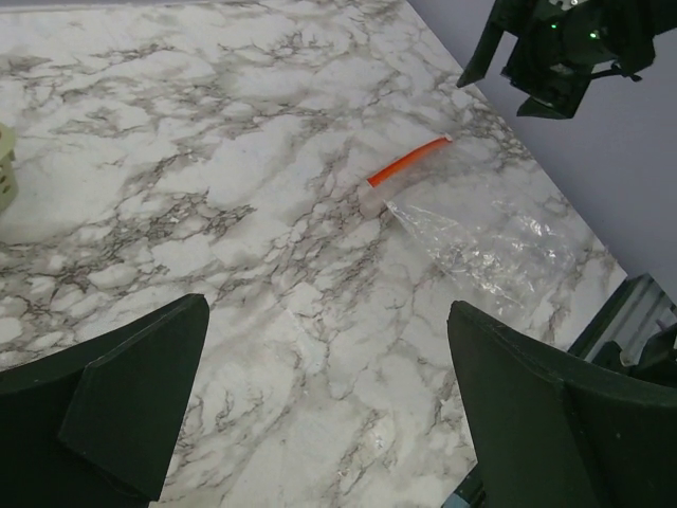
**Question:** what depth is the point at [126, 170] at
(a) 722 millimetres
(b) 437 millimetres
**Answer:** b

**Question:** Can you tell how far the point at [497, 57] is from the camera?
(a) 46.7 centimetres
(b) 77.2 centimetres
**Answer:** b

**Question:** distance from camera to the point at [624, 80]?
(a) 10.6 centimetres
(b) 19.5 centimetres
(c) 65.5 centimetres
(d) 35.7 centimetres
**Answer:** c

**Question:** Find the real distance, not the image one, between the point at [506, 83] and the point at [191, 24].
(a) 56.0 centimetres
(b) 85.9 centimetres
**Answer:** a

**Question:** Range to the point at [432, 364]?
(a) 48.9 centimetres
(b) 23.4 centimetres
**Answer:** a

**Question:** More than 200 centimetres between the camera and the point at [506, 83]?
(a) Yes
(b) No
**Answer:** b

